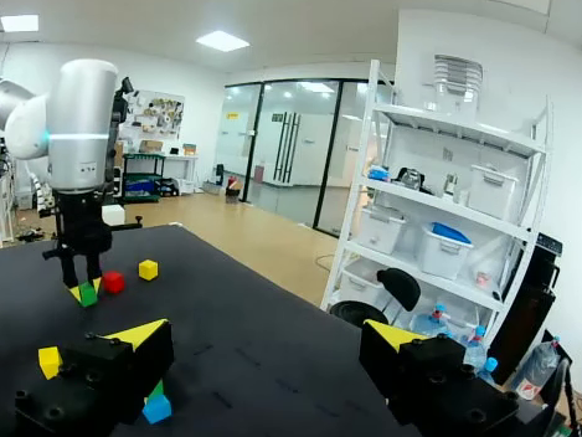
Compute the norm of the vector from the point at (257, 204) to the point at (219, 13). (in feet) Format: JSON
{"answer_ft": 10.2}
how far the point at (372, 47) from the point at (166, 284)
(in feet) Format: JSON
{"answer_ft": 11.6}
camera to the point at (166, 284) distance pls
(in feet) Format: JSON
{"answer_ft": 1.6}
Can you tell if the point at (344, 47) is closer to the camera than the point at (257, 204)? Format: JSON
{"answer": true}
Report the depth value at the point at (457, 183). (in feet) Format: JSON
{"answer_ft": 4.2}
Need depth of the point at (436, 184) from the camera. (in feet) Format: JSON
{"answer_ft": 5.4}
